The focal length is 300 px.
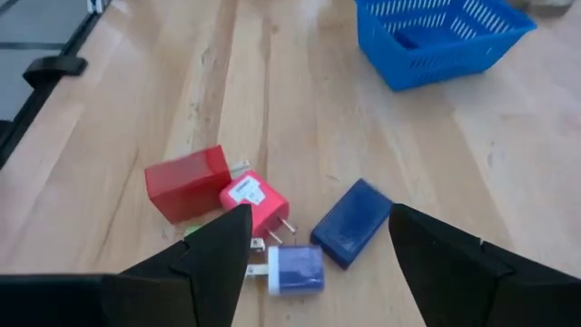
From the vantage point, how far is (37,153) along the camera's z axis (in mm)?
262

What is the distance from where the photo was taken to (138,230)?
0.726ft

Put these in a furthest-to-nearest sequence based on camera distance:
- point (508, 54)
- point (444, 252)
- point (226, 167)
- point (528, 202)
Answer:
point (508, 54) > point (528, 202) > point (226, 167) > point (444, 252)

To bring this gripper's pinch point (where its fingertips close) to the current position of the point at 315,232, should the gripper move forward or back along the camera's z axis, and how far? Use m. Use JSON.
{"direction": "forward", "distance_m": 0.096}

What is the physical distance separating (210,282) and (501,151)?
0.294 metres

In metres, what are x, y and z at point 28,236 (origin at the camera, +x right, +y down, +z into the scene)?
(-0.196, 0.053, 0.217)

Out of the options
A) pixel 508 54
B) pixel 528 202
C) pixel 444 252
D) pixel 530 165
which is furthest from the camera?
pixel 508 54

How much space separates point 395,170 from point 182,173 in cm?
17.3

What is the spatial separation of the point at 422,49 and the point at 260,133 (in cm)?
16.7

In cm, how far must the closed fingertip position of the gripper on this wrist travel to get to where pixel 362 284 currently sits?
11.8

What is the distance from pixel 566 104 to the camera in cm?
30.3

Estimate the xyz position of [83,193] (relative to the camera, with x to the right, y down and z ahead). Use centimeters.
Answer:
(-17.0, 2.4, 23.9)

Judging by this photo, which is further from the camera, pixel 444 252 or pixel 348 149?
pixel 348 149

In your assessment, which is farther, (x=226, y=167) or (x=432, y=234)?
(x=226, y=167)

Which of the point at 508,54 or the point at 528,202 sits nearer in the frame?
the point at 528,202

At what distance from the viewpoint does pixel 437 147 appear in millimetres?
270

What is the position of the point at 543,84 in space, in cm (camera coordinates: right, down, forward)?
(27.5, -8.7, 32.0)

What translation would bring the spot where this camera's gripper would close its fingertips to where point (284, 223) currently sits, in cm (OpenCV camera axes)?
(-1.6, 2.5, 11.0)

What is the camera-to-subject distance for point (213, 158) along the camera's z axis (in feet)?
0.671

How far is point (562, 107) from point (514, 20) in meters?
0.102

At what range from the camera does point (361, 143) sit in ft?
0.894

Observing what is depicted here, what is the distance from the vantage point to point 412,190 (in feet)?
0.801

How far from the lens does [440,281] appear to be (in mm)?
75

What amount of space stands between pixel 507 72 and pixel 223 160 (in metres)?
0.336

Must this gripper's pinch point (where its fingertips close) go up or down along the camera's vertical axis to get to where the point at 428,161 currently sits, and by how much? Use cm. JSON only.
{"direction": "up", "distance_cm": 2.2}

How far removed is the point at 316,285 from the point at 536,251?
6.72 inches

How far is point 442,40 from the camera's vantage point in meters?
0.367
